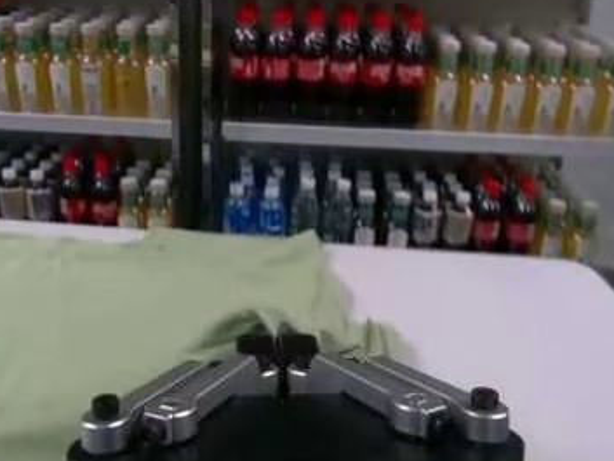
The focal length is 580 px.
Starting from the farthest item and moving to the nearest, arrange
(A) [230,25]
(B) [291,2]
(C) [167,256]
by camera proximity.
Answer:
(B) [291,2] > (A) [230,25] > (C) [167,256]

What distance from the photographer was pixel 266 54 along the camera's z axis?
1235 millimetres

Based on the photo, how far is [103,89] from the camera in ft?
4.09

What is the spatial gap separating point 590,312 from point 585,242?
95.3cm

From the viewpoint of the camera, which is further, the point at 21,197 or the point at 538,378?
the point at 21,197

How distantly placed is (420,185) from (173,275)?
992 mm

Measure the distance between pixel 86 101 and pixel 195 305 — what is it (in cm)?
95.9

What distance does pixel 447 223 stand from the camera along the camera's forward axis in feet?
4.42

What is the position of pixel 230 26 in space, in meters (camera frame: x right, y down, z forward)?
(-0.165, -0.433, 1.209)

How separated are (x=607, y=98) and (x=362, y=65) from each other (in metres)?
0.52

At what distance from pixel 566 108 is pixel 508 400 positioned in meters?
1.05

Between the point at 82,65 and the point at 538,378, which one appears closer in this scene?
the point at 538,378

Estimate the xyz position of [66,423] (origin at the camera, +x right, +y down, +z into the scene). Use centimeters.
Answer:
(-14.1, 11.3, 32.8)

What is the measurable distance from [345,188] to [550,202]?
0.46m

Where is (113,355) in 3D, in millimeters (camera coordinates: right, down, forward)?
(-135, 87, 392)

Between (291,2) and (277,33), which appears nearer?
(277,33)

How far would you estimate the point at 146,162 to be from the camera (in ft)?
4.70

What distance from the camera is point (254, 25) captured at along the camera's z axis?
1.22 m

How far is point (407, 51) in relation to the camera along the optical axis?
123.6 centimetres

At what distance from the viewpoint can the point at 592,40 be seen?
4.392 feet

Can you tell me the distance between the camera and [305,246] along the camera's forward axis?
1.823ft

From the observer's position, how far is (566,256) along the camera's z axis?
1378 millimetres

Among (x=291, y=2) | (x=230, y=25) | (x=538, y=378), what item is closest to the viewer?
(x=538, y=378)
